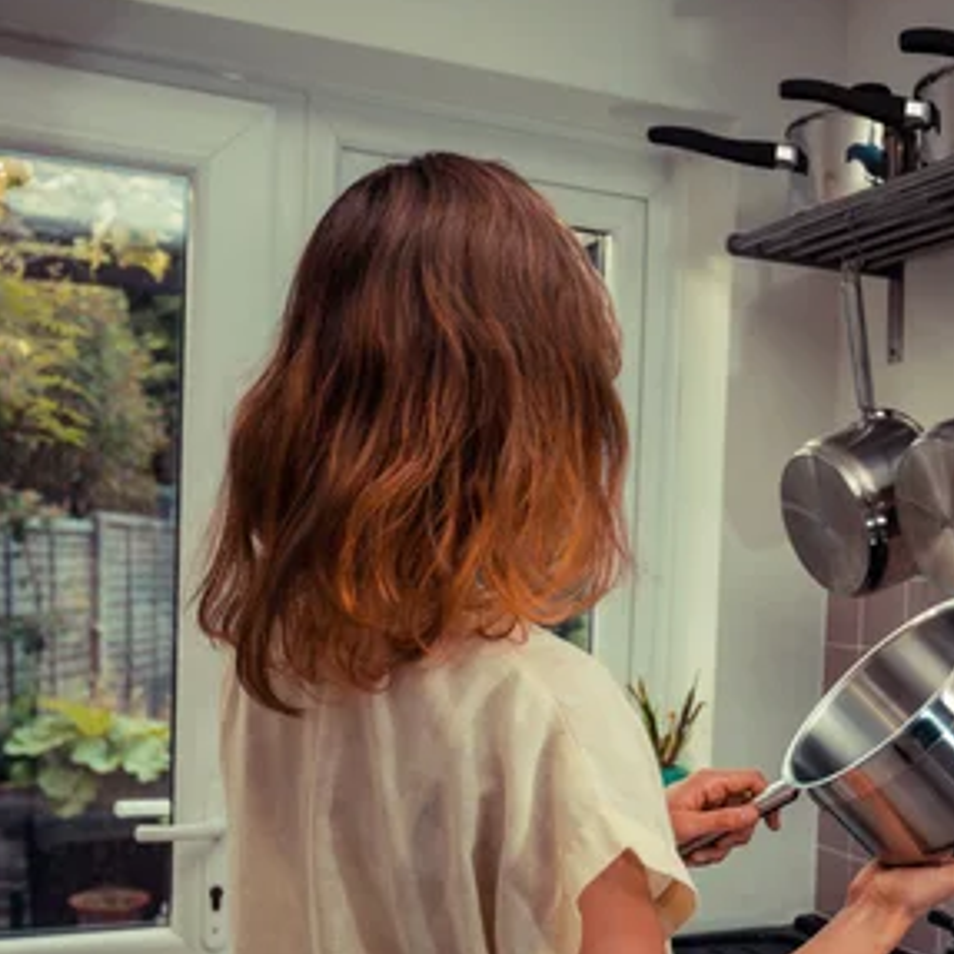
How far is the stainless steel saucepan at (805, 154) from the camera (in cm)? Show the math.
Edge pixels: (659, 146), (883, 126)
Actual size ≈ 26.4 cm
Size in the image = √((883 − 659)² + (146 − 126)²) = 225 px
Focal length ≈ 1340 px
Distance = focal length × actual size ÷ size in the image = 1340 × 26.4 ÷ 225 = 157.2 cm
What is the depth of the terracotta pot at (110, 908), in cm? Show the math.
Edge pixels: (67, 903), (153, 903)
Actual size ≈ 11.0 cm
Size in the image = 153 − 67 = 86 px
Distance = focal length × actual size ÷ size in the image = 1340 × 11.0 ÷ 86 = 171.4 cm
